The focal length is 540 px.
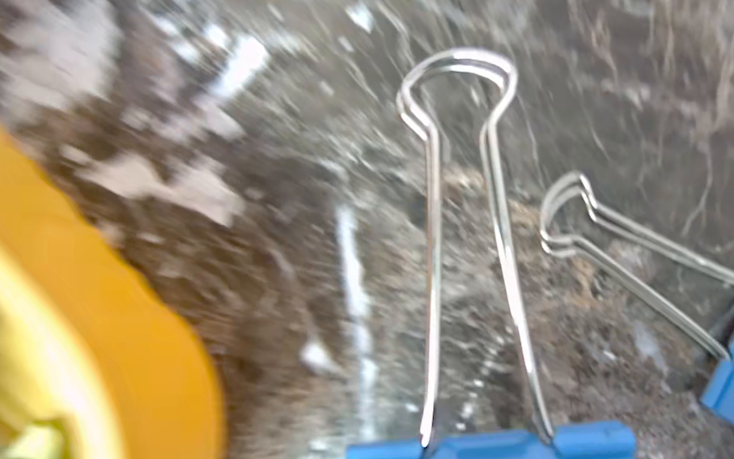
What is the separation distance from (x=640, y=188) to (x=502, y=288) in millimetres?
51

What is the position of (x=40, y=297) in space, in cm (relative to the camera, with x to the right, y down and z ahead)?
(-5.8, 1.1, 11.6)

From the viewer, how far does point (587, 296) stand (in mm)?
154

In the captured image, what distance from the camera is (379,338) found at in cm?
16.7

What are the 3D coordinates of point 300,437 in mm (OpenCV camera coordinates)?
(-17, 57, 171)

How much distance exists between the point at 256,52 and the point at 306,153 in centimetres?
3.5

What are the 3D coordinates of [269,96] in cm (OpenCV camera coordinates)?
(-2.8, -3.9, 18.0)

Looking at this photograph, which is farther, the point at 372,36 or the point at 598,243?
the point at 372,36

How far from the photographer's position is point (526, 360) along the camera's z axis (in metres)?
0.16

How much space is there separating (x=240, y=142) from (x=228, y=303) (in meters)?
0.05

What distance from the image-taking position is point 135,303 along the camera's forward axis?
0.511 ft

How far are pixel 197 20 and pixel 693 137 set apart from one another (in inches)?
6.31

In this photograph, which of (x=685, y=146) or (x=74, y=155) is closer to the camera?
(x=685, y=146)

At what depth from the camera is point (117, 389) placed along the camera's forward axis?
11.7 cm

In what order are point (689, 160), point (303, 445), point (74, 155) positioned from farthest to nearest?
point (74, 155), point (303, 445), point (689, 160)

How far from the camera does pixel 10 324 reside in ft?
0.62

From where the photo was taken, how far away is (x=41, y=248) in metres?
0.14

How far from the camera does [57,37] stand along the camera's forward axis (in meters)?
0.20

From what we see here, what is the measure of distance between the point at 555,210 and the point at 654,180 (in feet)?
0.10

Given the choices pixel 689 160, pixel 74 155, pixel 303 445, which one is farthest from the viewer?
pixel 74 155

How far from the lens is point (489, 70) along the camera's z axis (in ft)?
0.54

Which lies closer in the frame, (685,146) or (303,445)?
(685,146)

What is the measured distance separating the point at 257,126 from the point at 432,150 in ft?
0.18
